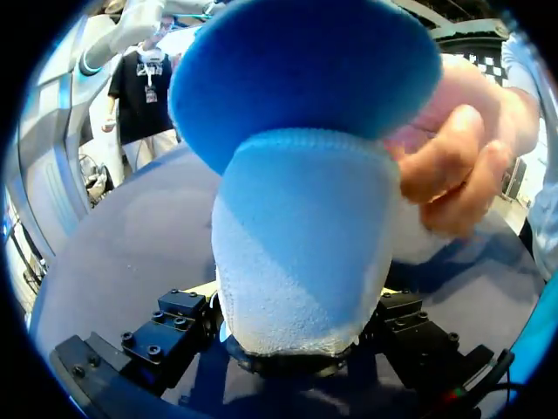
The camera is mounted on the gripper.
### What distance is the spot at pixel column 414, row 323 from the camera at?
0.054 m.

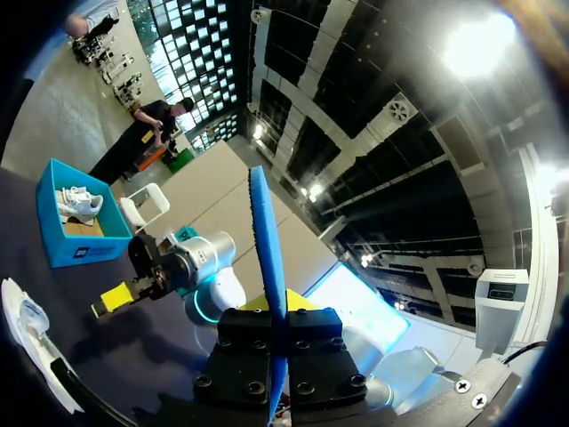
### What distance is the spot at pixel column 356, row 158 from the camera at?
5.044 m.

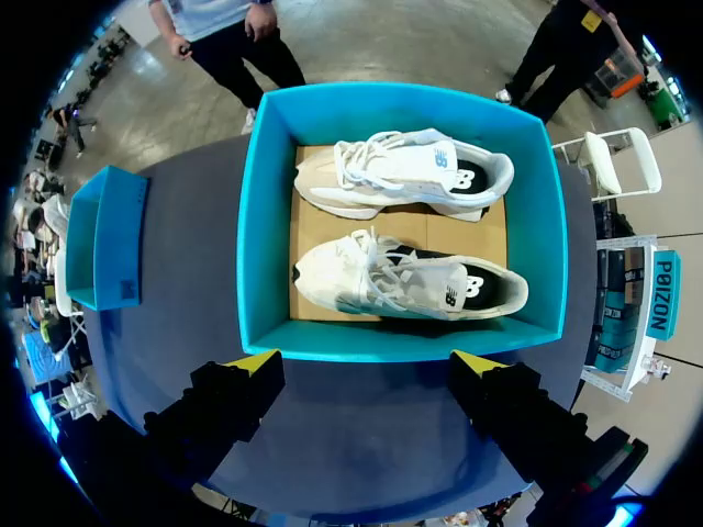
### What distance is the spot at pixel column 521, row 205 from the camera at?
0.291 m.

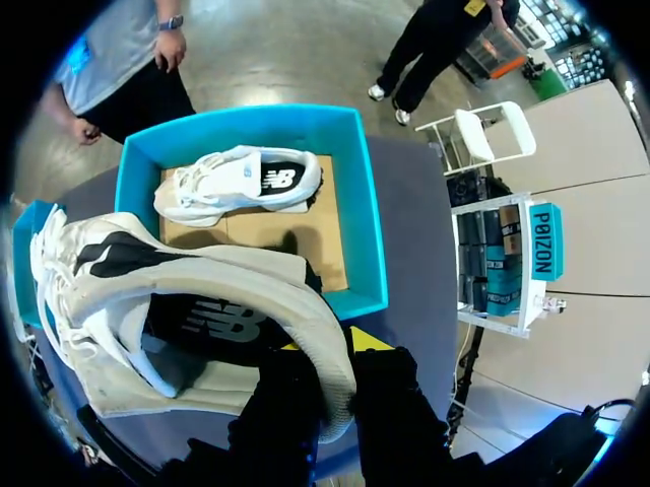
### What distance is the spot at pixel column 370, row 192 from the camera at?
0.279 m.

